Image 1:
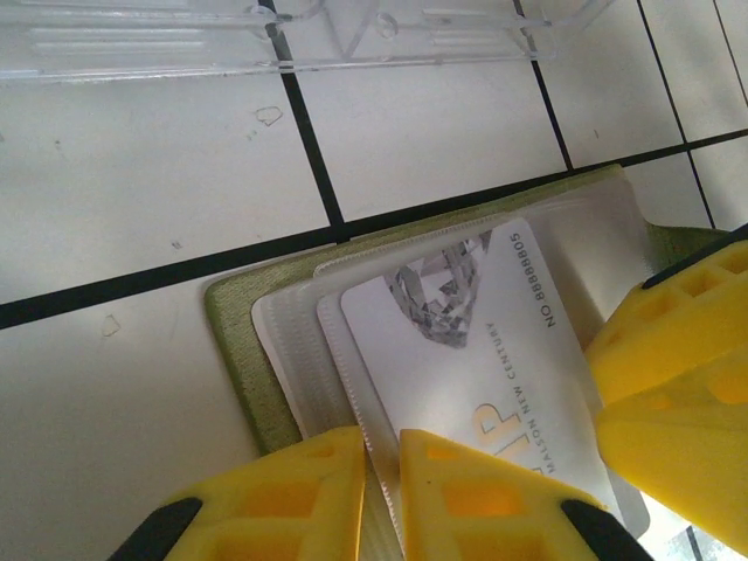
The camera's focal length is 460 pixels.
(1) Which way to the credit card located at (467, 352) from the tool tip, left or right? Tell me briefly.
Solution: Right, I think.
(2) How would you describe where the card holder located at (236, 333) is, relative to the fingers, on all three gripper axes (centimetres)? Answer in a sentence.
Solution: You'd move 3 cm to the left, 2 cm up and 1 cm forward.
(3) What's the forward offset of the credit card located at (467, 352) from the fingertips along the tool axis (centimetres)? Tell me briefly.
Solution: Something like 2 cm.
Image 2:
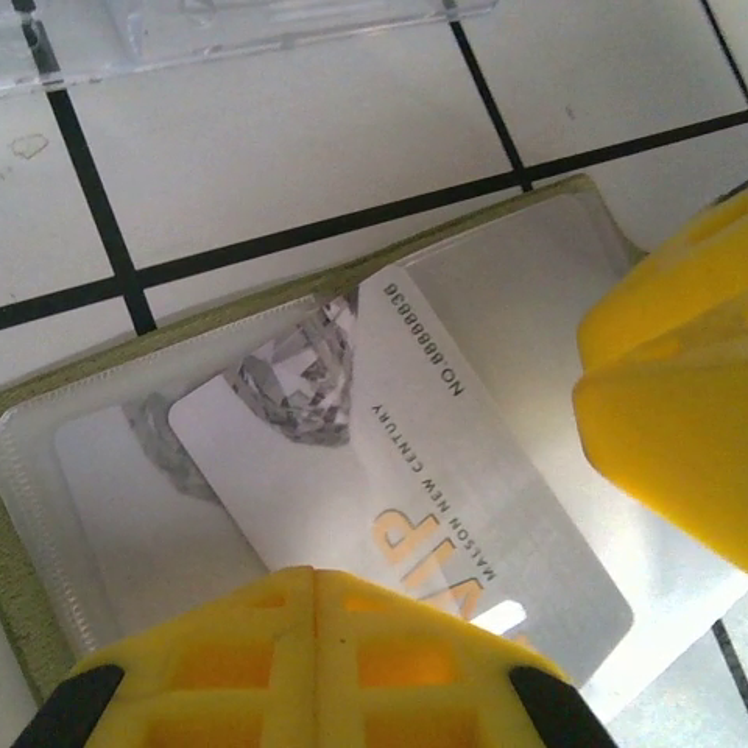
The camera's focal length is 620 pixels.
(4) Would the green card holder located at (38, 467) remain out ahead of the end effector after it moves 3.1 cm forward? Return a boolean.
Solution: false
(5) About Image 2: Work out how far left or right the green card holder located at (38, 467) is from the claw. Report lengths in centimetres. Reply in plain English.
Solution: 4 cm to the left to line up with the green card holder located at (38, 467).
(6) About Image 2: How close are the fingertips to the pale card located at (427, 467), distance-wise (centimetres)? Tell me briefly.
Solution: Close to 3 cm.
